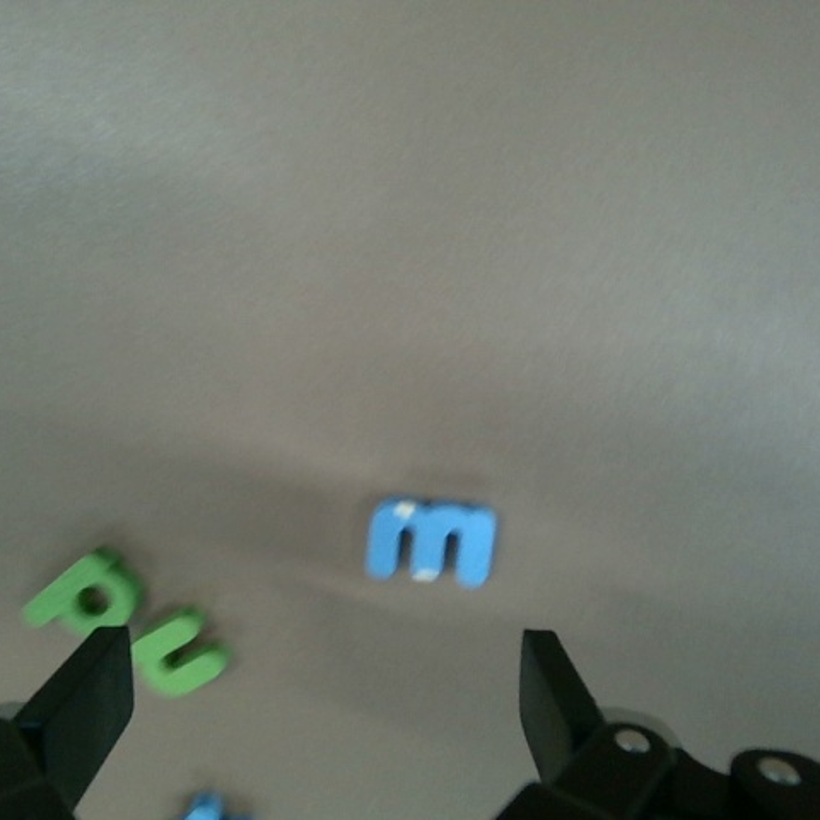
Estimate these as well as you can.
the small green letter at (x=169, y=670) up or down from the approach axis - down
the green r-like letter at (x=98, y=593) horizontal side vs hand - left
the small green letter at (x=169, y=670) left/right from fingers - 5.2 cm left
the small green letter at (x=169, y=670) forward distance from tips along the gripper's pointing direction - 4.2 cm
